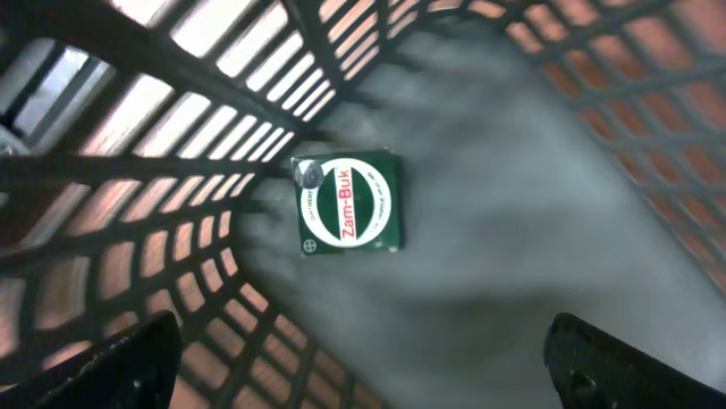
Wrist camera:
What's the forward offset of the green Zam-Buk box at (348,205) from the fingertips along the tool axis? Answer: 139 mm.
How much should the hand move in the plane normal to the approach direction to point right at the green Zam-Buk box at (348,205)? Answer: Left by 10 mm; down by 30 mm.
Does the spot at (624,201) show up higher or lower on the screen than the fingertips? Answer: Higher.
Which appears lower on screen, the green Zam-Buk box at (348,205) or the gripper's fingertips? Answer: The gripper's fingertips.
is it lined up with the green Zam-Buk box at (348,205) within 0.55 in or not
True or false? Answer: False.
